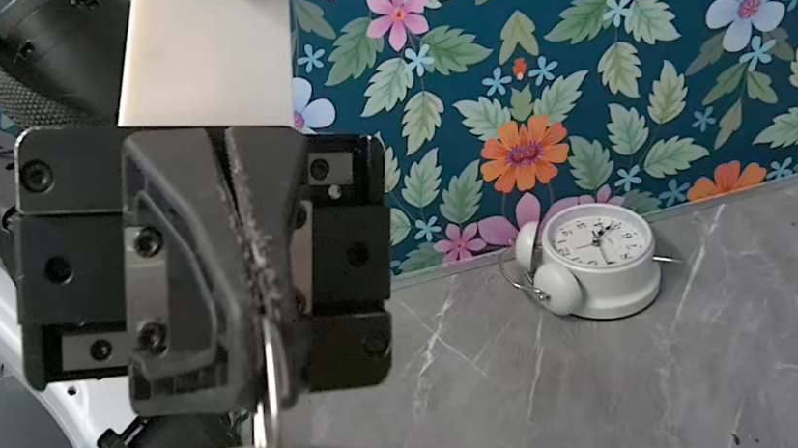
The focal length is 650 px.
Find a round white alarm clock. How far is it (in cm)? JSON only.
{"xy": [585, 252], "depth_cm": 63.7}
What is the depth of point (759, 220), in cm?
69.6
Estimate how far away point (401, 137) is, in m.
0.736
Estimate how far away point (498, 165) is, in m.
0.767
